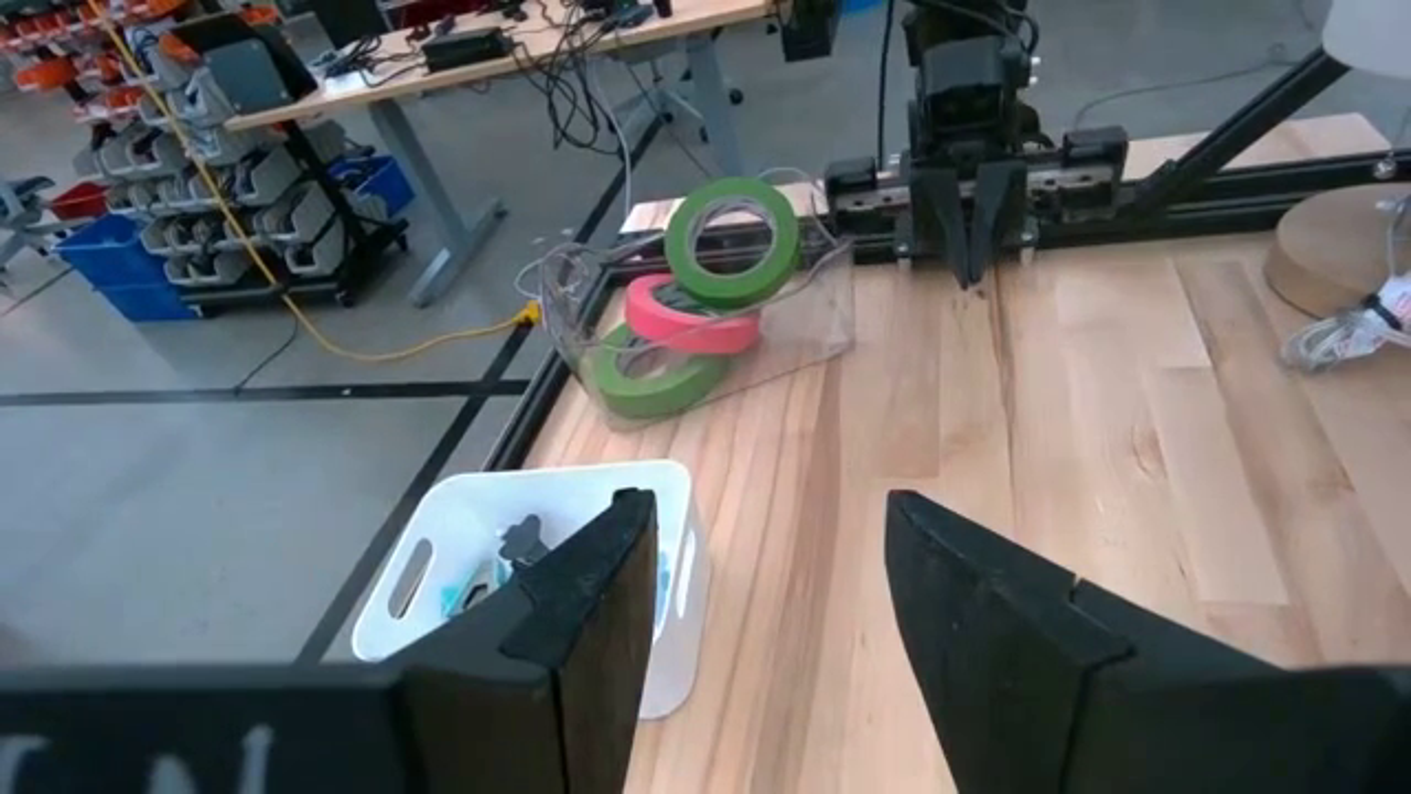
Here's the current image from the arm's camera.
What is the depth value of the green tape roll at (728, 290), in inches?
It's roughly 24.1 in from the lens.

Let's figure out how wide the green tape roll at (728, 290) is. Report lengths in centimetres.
11.6 cm or so.

